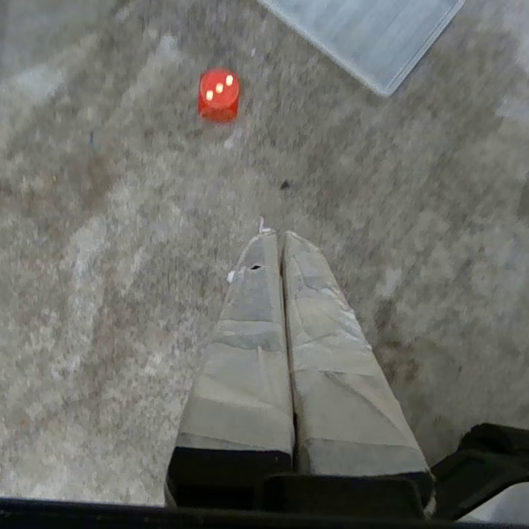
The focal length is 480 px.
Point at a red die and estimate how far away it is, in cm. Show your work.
Pixel: (218, 94)
Edges: (217, 122), (220, 68)
Size in pixels = √((220 − 217)² + (122 − 68)²) = 54 px
Actual size ≈ 6.1 cm
Depth = focal length × actual size ÷ size in pixels = 480 × 6.1 ÷ 54 = 54.2 cm
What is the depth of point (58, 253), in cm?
58.6
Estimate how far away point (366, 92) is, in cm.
61.4
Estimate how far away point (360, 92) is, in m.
0.614
